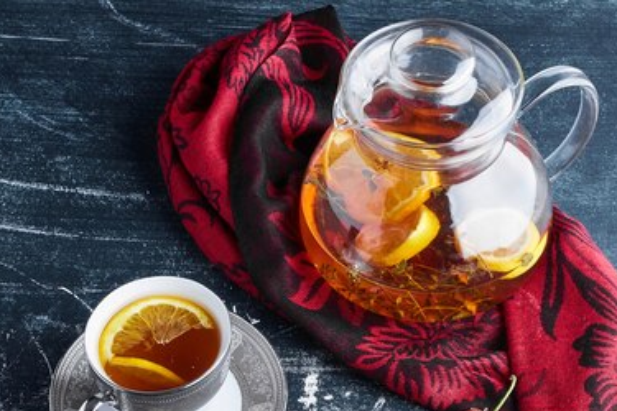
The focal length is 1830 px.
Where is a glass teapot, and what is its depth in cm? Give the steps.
Pixel: (435, 171)
Opposite edges: (382, 313), (487, 33)
Size in the image = √((487 − 382)² + (313 − 33)²) = 299 px
True size ≈ 18.0 cm
Depth = focal length × true size / size in the image = 1830 × 18.0 / 299 = 110.2 cm
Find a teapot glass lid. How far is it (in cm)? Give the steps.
Pixel: (431, 84)
Opposite edges: (341, 83), (522, 87)
Size in the image = √((522 − 341)² + (87 − 83)²) = 181 px
True size ≈ 10.9 cm
Depth = focal length × true size / size in the image = 1830 × 10.9 / 181 = 110.2 cm
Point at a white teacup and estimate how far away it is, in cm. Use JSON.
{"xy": [162, 401], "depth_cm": 103.8}
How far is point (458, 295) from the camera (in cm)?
110.9
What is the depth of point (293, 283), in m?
1.145
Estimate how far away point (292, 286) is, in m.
1.144
